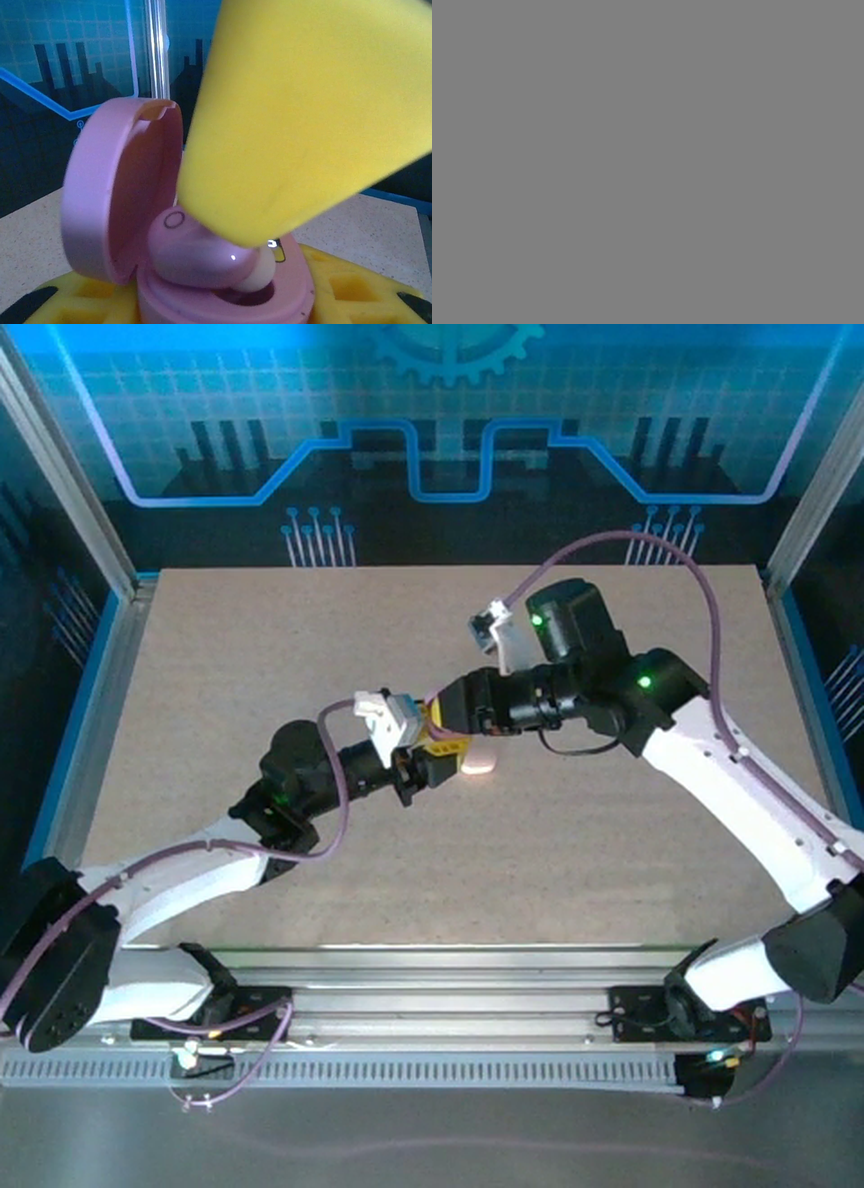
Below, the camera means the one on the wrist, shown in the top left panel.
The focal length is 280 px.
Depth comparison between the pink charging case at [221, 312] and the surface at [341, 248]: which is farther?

The surface at [341, 248]

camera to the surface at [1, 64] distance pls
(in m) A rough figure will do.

About 0.48 meters

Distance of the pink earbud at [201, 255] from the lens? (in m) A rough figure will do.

About 0.05 meters

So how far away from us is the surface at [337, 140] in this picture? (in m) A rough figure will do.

About 0.03 meters

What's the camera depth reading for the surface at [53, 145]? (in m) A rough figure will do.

About 0.59 meters

